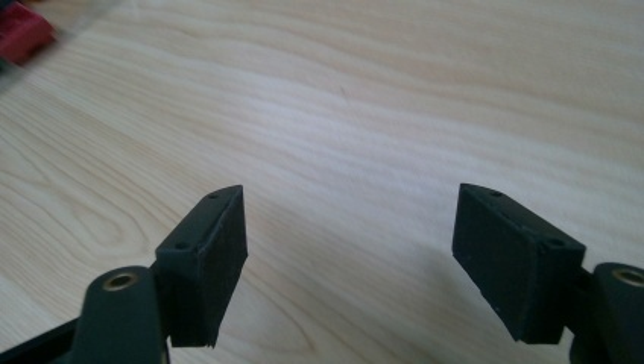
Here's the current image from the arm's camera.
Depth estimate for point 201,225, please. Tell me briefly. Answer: 74 mm.
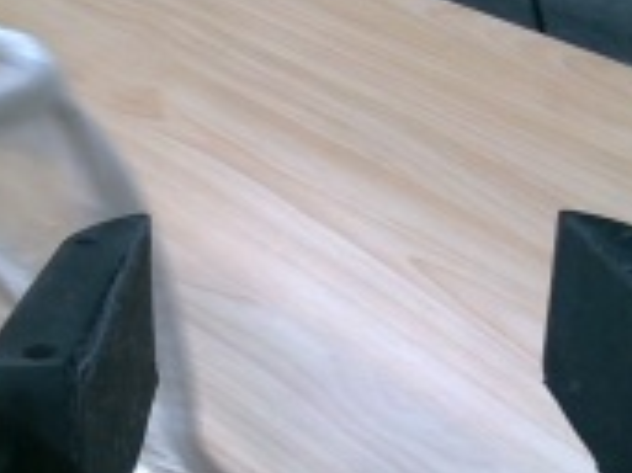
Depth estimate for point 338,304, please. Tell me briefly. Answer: 356 mm.
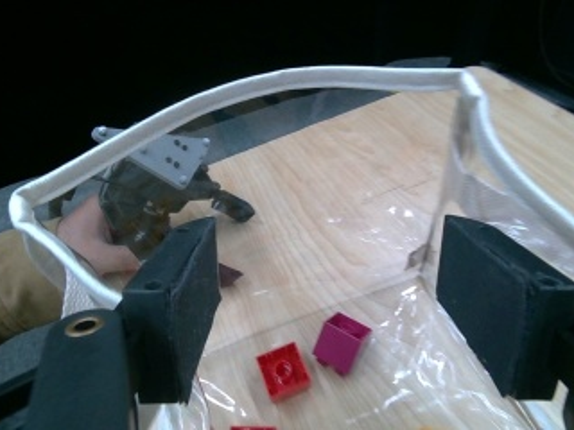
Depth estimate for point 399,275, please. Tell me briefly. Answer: 347 mm.
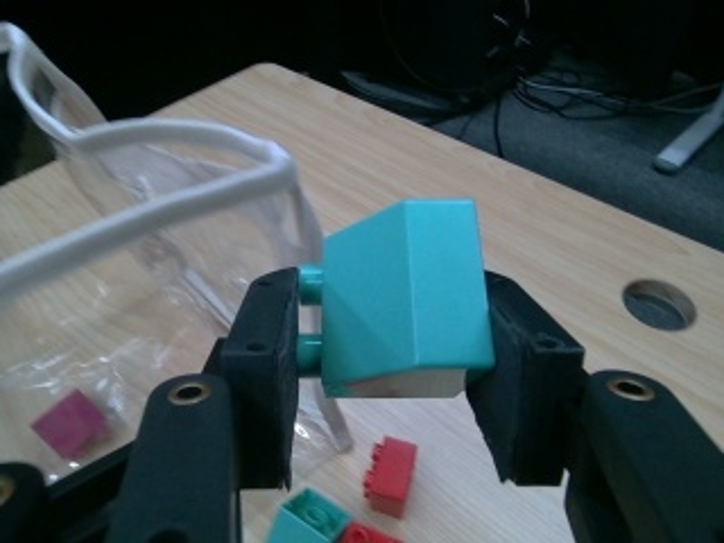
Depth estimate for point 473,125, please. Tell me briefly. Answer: 1695 mm.
